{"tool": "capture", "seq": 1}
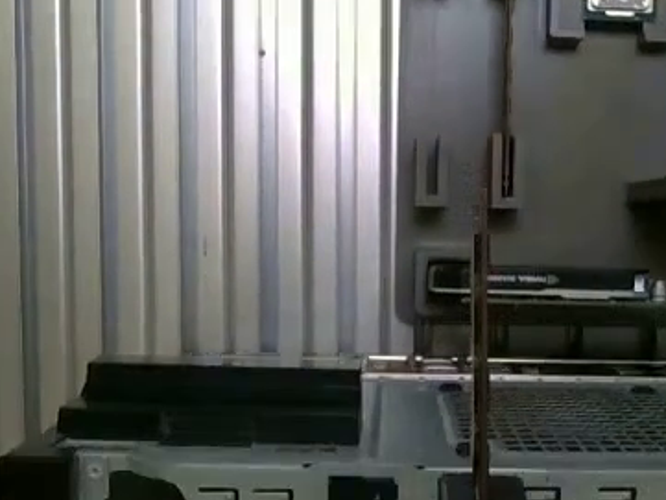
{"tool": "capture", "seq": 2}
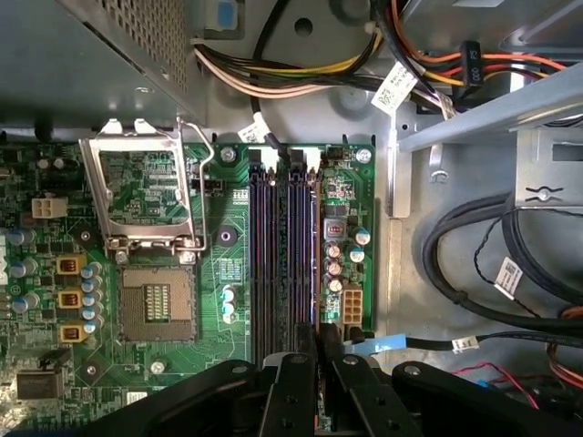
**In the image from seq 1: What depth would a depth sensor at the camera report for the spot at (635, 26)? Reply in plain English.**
0.346 m.

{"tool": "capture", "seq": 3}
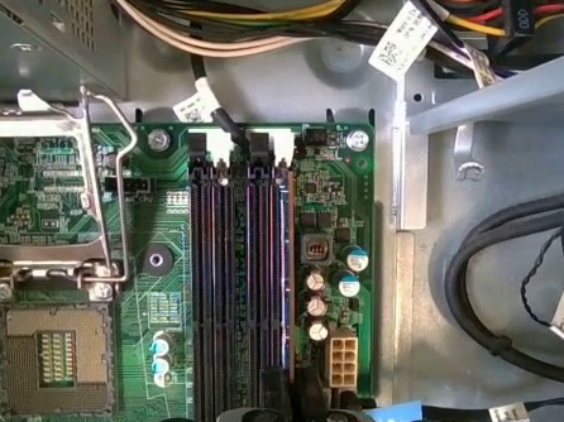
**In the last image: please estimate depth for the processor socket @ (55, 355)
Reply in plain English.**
0.179 m or so.

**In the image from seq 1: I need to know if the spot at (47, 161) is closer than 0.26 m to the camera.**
No

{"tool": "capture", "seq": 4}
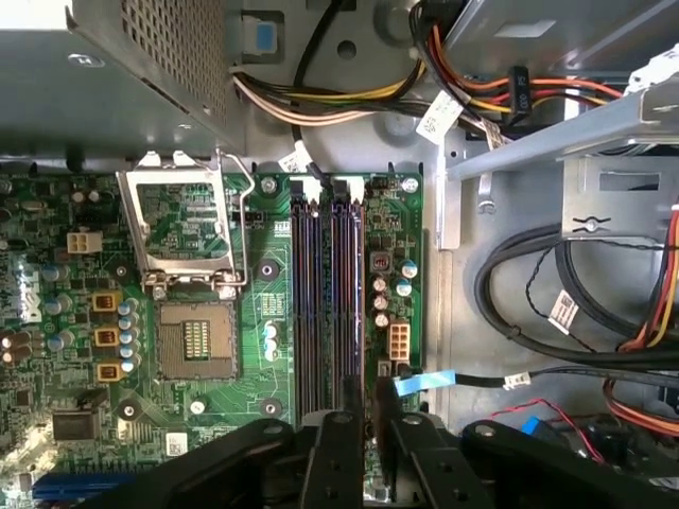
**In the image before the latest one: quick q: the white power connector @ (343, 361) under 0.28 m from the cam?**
Yes

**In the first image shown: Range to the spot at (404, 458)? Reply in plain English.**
Around 0.209 m.

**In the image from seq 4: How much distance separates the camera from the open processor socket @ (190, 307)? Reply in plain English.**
Roughly 0.216 m.

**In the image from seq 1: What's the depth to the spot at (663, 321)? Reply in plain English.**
0.358 m, roughly.

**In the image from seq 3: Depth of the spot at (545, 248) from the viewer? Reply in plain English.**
Roughly 0.174 m.

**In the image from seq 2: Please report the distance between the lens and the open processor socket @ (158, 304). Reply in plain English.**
Estimated at 0.196 m.

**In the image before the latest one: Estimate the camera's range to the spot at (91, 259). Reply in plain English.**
The camera is 0.174 m from the spot at (91, 259).

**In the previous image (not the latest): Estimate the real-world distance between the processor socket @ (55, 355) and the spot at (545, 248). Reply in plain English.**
The distance is about 0.179 m.

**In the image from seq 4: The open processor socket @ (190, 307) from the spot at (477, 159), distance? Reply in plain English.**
About 0.155 m.

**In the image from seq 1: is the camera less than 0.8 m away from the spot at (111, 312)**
Yes

